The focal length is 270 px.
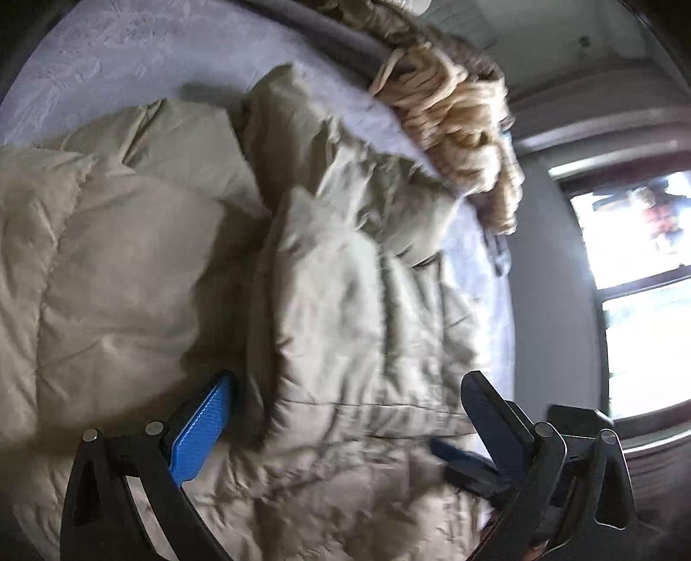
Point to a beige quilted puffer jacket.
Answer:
(337, 302)

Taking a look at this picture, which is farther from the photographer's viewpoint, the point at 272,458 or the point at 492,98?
the point at 492,98

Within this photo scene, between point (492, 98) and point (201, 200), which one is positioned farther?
point (492, 98)

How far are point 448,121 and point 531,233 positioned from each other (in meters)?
0.937

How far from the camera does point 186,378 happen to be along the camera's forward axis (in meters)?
0.095

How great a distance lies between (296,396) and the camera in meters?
0.107

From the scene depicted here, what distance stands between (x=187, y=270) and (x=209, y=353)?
0.128 feet

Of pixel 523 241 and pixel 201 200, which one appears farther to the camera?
pixel 523 241

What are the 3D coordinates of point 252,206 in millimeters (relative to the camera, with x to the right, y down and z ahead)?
(-54, -50, 141)

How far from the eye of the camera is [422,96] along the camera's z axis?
0.327 meters

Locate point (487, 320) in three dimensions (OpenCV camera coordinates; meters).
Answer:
(0.278, 0.056, 0.470)

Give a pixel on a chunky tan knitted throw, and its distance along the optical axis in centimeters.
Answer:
[454, 108], 37.2 centimeters

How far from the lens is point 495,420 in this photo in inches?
2.87

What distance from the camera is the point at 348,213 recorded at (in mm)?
178

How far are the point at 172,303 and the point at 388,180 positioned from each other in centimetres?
18.4

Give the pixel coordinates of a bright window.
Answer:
(639, 281)

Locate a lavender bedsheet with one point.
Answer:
[130,56]

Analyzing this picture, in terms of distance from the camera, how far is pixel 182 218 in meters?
0.107

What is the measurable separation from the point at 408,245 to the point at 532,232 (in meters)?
1.184

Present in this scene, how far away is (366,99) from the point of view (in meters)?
0.355

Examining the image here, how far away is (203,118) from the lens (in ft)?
0.365
